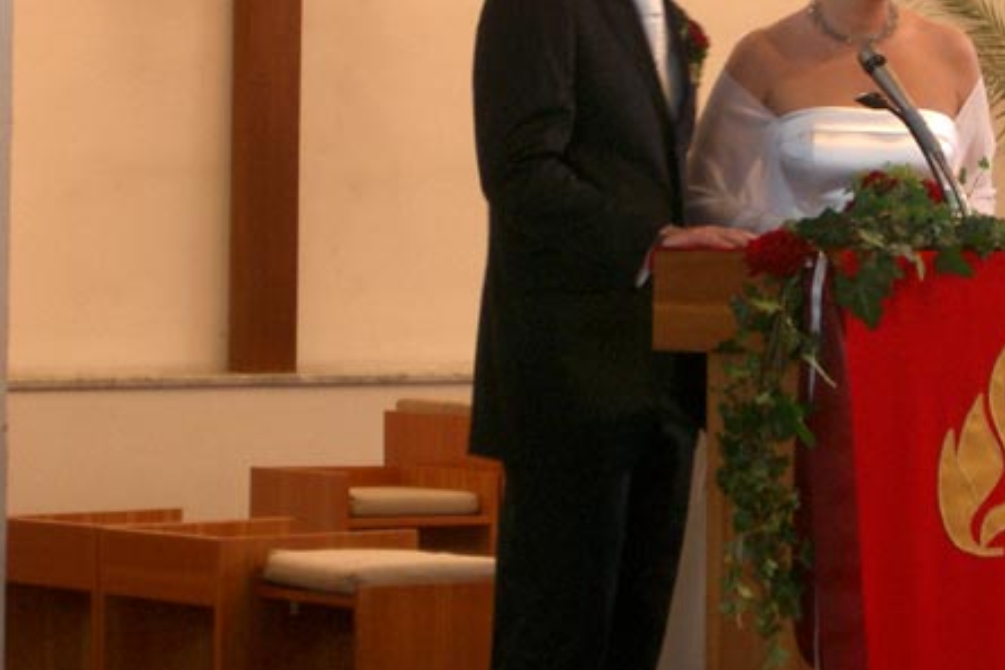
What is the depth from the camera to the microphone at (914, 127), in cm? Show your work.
Edges: (859, 53), (966, 215)
True span parallel to the image plane ~ 25.8 cm
Span in the image = sqrt((966 - 859)**2 + (215 - 53)**2) = 194 px
Focal length ~ 3740 px
Depth = focal length * true span / span in the image = 3740 * 25.8 / 194 = 497.4 cm
